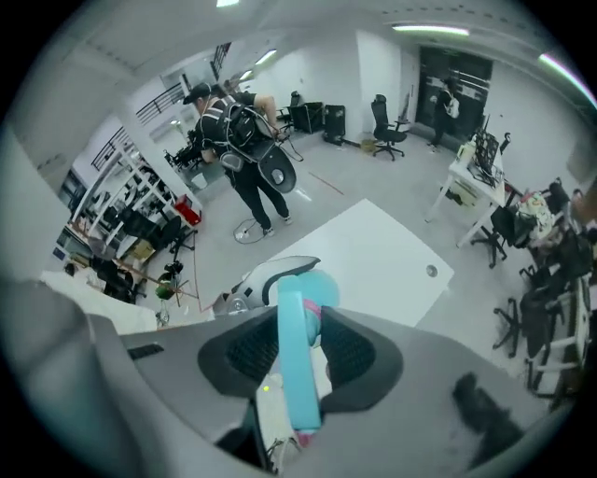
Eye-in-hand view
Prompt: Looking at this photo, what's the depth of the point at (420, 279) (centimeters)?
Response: Looks like 49.5 centimeters.

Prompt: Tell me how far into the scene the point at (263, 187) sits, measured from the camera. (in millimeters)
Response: I'd say 1464 millimeters.

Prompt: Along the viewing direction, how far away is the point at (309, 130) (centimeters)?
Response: Roughly 320.1 centimeters.

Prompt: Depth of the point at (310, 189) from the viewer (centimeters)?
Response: Approximately 223.1 centimeters.

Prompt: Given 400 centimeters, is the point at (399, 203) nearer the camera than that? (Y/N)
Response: Y

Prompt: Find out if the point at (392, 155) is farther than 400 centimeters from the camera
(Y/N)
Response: N

